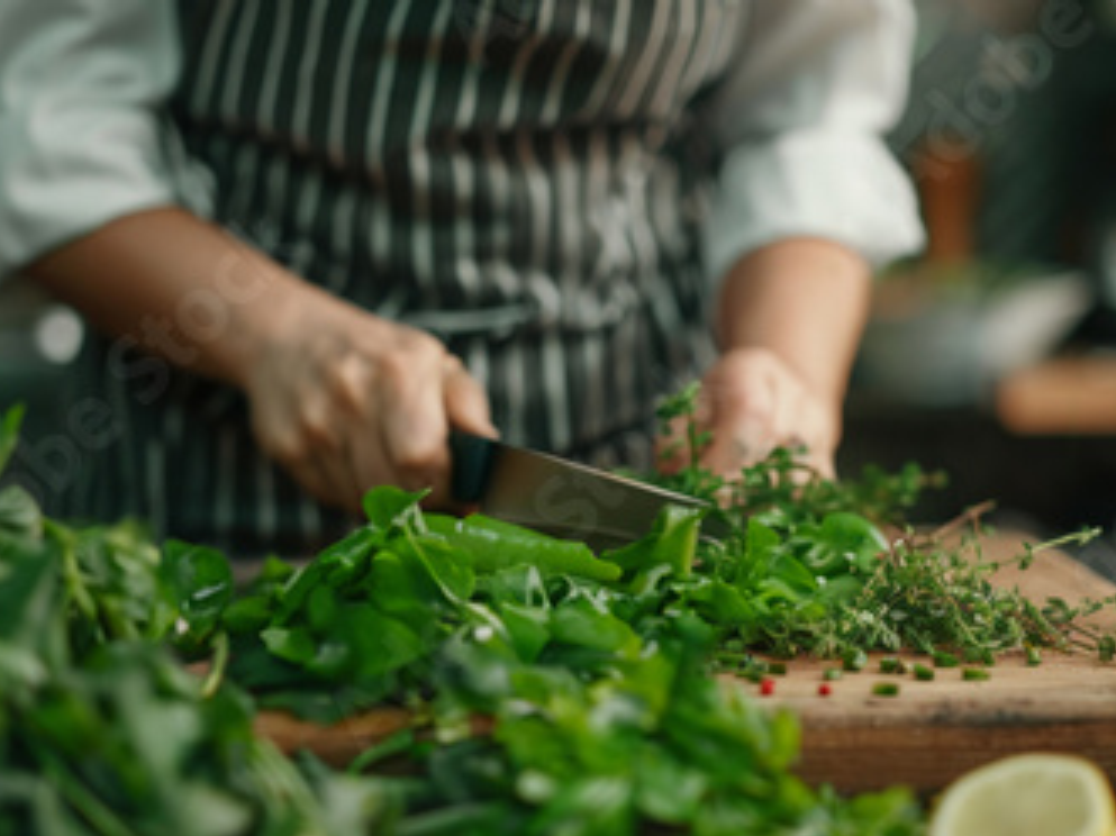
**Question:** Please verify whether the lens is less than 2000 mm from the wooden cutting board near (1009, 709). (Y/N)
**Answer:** Y.

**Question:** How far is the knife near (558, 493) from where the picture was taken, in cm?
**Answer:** About 106 cm.

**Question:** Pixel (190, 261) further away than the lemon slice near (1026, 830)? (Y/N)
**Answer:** Y.

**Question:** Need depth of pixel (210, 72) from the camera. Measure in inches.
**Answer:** Approximately 51 in.

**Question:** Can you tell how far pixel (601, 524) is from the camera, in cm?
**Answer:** Roughly 106 cm.

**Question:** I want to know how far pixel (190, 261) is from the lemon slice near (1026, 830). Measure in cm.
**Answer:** Approximately 55 cm.

